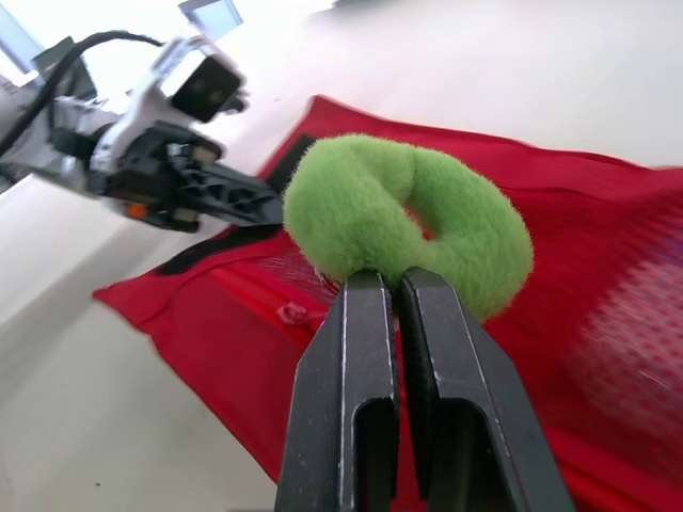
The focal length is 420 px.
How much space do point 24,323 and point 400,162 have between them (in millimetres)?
320

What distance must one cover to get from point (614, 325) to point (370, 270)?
0.269 ft

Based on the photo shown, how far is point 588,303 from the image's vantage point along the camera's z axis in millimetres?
130

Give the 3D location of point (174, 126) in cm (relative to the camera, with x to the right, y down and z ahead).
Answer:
(-10.0, -7.8, 24.5)

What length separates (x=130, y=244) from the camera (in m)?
0.314

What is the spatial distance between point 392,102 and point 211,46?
0.122 m

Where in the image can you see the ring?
[470,230]

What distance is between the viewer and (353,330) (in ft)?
0.224

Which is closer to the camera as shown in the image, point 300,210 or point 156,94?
point 300,210

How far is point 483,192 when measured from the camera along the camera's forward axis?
0.109 metres

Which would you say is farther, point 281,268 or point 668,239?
point 281,268

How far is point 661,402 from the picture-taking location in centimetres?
10.5

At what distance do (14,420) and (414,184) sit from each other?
0.256 metres

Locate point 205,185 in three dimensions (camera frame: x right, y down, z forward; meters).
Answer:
(-0.076, -0.040, 0.231)

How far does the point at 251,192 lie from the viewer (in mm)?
229

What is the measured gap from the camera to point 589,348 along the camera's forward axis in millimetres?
122

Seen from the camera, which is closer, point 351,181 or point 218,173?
point 351,181

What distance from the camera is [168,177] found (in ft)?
0.767
